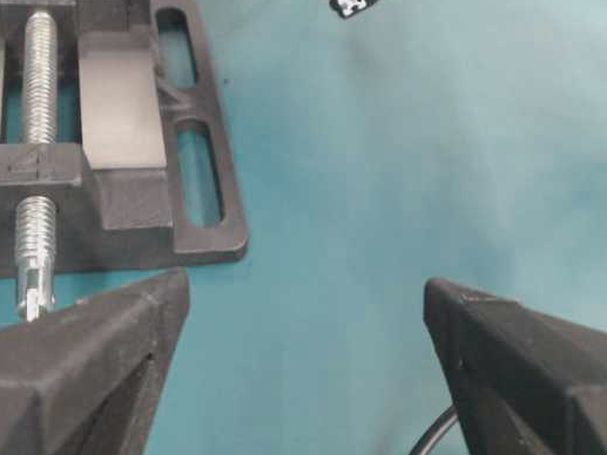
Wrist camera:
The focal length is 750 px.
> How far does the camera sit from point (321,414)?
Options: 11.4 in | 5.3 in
11.4 in
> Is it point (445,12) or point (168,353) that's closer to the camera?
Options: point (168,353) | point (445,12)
point (168,353)
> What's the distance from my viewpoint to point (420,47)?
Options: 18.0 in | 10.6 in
18.0 in
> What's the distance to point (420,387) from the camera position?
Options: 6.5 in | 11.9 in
11.9 in
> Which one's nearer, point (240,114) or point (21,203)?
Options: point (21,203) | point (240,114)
point (21,203)
